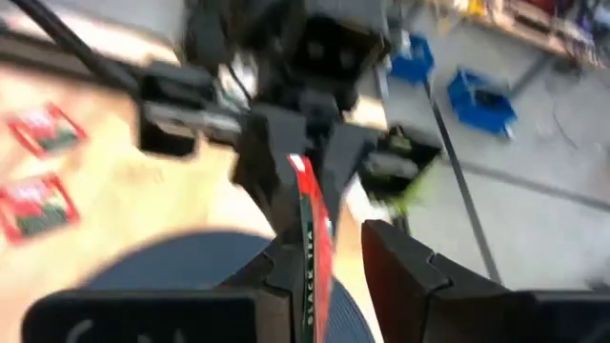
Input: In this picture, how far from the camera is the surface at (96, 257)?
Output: approx. 35.1 centimeters
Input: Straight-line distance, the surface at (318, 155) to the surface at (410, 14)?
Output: approx. 232.5 centimeters
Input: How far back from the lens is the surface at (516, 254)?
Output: approx. 169.9 centimeters
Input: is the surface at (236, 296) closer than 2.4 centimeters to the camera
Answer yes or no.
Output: no
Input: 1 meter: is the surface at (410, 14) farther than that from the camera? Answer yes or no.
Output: yes
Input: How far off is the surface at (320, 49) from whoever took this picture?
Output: approx. 16.5 centimeters
